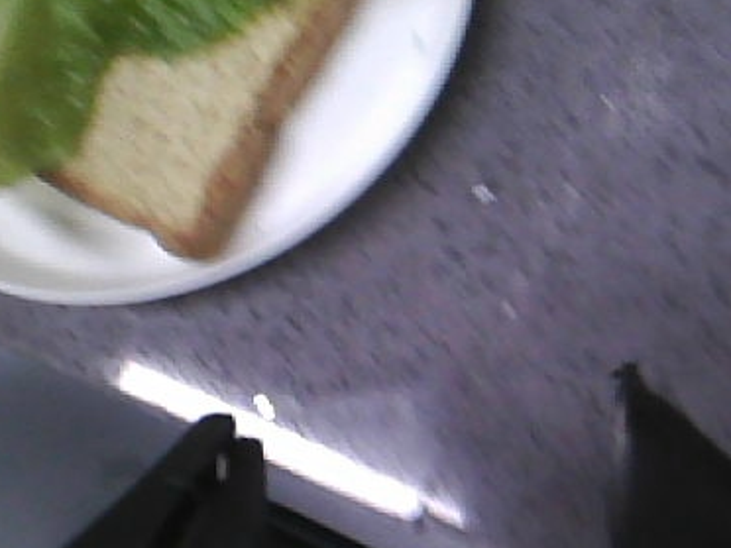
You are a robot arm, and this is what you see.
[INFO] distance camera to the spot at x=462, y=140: 25.8 centimetres.
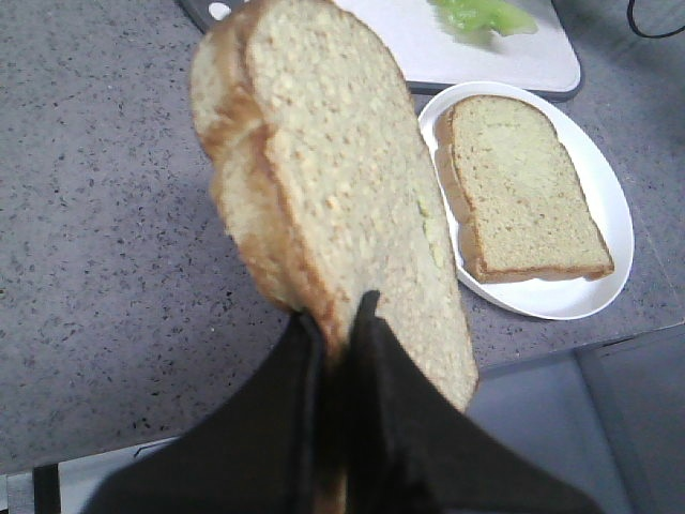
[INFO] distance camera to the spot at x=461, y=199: 33.6 centimetres.
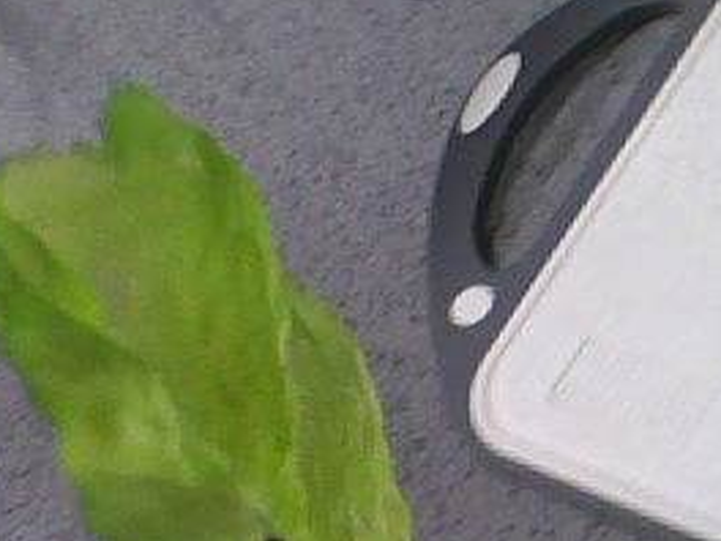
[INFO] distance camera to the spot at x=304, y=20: 66.6 centimetres.
